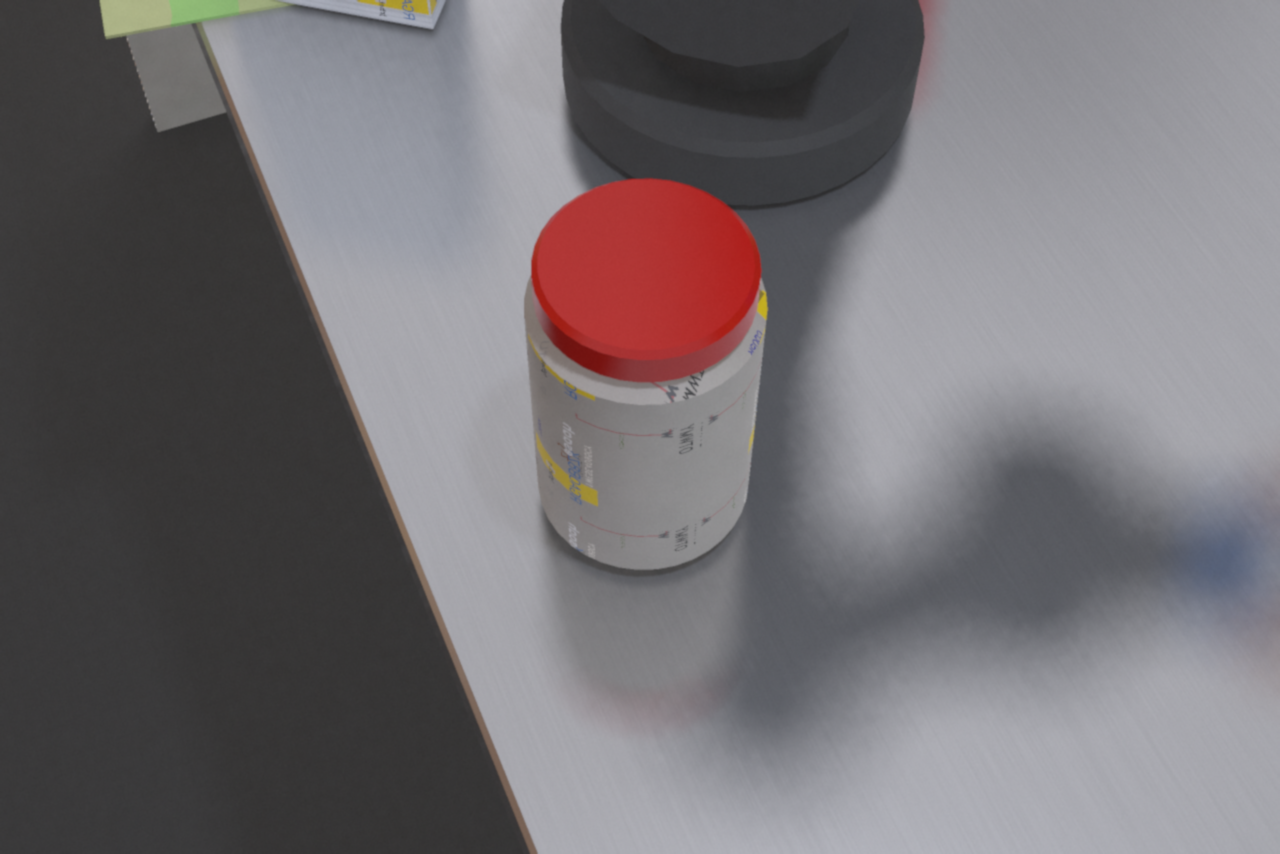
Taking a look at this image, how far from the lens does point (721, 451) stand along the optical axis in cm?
54.1

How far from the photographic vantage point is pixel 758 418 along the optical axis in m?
0.626

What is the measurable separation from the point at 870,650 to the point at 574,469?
4.60 inches

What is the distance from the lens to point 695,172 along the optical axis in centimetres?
66.3

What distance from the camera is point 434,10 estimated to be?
0.724m

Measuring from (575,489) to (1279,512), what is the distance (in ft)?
0.805

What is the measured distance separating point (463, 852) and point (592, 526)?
77.5 cm

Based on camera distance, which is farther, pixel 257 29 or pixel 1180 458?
pixel 257 29

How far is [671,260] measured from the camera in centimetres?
50.7

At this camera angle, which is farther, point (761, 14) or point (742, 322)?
point (761, 14)

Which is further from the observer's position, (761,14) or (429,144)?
(429,144)

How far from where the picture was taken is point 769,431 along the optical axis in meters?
0.623

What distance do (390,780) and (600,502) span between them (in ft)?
2.675

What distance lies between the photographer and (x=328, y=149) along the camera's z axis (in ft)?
2.279

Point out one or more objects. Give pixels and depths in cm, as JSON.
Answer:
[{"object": "jar", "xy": [644, 370], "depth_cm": 49.4}]

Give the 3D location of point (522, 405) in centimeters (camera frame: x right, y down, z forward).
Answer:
(-4.2, -0.8, 62.8)

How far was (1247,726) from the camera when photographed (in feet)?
1.845

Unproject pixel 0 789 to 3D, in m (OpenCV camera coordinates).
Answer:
(-0.475, 0.269, 1.308)
